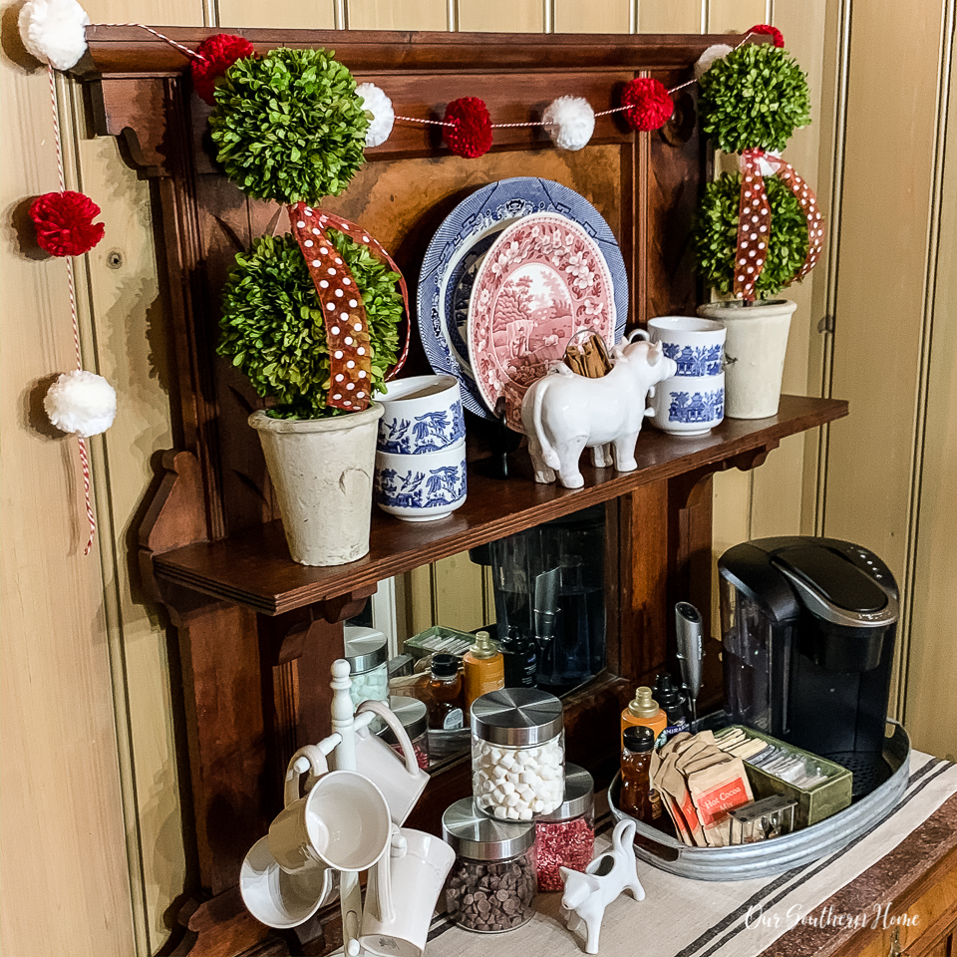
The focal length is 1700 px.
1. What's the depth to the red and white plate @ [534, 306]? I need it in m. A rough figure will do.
1.85 metres
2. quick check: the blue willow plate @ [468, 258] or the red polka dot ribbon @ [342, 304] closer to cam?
The red polka dot ribbon
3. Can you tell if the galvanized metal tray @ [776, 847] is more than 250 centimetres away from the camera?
No
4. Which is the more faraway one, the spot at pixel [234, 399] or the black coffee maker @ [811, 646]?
The black coffee maker @ [811, 646]
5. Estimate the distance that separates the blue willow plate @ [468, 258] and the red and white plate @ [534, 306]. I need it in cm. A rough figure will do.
10 centimetres
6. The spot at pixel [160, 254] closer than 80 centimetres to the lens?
No
